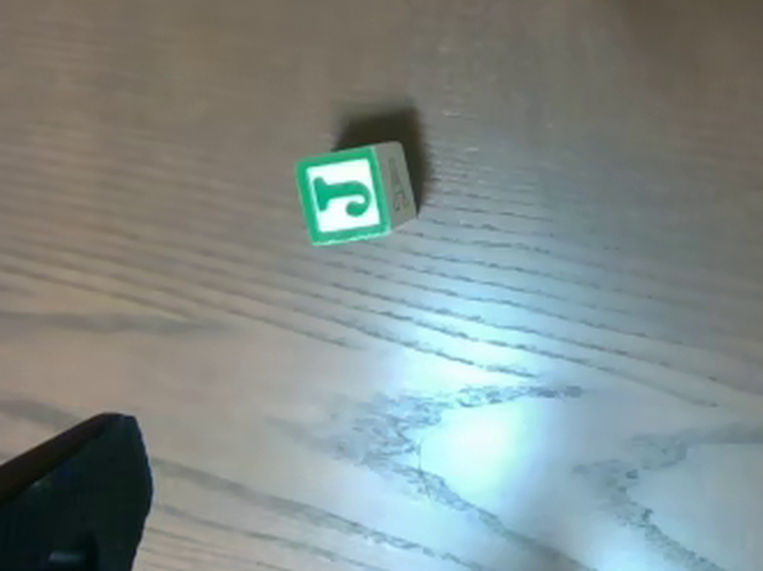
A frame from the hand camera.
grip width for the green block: 1.5 inches
